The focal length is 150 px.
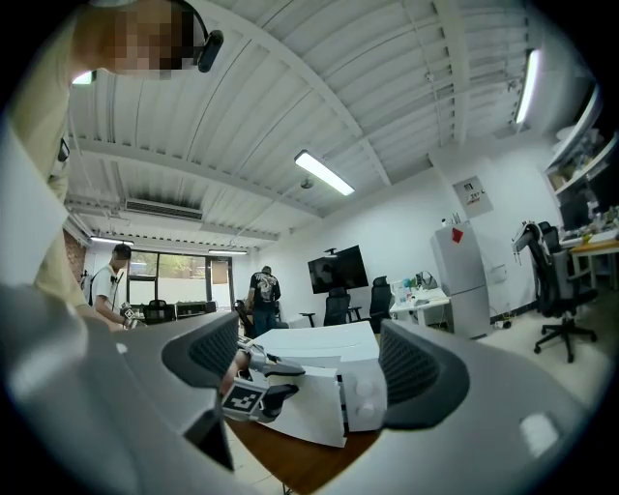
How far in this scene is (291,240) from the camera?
4.23 metres

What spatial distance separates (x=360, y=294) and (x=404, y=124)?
3131 mm

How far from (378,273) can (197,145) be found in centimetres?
370.6

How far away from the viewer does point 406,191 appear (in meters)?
2.62

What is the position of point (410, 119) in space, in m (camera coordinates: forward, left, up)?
(1.577, -1.540, 1.741)

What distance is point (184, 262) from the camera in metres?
3.68

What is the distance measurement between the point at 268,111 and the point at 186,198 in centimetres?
226.5

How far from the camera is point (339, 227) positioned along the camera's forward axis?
3.40 metres

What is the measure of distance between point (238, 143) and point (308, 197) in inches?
70.87

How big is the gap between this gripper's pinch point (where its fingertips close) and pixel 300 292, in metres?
3.85

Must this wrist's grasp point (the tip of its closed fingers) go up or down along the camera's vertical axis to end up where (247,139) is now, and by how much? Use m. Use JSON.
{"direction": "up", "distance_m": 1.338}

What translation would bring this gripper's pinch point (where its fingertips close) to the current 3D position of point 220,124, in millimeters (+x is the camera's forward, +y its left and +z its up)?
(1262, 1059, 1407)

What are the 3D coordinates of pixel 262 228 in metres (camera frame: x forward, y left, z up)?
(4.057, 1.285, 0.196)

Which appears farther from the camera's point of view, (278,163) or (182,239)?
(182,239)

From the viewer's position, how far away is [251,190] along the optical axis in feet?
7.89

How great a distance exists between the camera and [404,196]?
2.63m

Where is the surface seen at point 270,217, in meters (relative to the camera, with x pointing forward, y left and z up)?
(3.560, 0.931, 0.459)

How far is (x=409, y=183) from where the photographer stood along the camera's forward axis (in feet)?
8.56

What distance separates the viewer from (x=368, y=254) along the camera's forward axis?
9.486ft

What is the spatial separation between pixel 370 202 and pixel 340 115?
6.541 ft

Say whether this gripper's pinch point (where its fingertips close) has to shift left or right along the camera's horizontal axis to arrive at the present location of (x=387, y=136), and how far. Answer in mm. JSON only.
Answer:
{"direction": "right", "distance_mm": 1268}

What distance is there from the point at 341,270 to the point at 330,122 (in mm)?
2511

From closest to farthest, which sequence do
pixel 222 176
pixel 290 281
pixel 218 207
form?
1. pixel 222 176
2. pixel 218 207
3. pixel 290 281

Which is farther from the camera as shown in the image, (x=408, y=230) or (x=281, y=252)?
(x=281, y=252)

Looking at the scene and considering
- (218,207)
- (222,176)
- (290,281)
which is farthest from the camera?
(290,281)

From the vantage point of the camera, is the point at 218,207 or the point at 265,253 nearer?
the point at 218,207

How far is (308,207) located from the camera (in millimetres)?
3419
